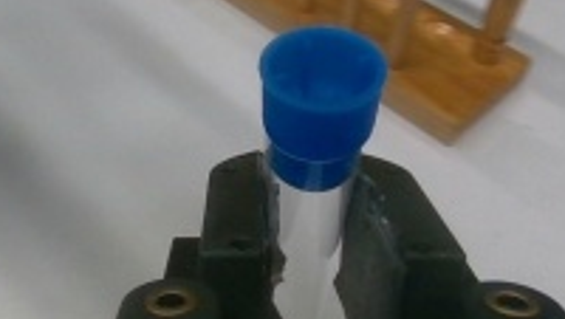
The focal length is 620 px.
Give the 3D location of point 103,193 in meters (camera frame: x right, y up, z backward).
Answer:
(-0.077, -0.015, -0.258)

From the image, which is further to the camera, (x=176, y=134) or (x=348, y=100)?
(x=176, y=134)

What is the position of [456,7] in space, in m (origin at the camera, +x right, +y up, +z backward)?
(0.100, 0.088, -0.363)

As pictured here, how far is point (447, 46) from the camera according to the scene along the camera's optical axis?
314 millimetres

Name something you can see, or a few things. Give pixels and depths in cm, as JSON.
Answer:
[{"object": "blue-capped tube", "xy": [320, 139], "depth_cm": 7.3}]

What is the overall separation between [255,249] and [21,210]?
0.662 ft

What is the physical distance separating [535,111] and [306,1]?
0.126 meters

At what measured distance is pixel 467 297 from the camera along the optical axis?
0.244 ft

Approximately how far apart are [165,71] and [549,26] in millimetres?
216

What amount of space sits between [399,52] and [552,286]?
0.122 metres

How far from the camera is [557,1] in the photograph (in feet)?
1.223

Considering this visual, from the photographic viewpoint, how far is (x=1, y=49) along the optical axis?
1.028 feet

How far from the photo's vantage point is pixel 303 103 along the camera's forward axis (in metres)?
0.070

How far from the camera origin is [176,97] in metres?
0.299

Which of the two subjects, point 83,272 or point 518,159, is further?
point 518,159

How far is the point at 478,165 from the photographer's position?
0.284 meters

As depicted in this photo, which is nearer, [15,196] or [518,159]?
[15,196]

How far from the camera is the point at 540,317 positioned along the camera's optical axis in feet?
0.233
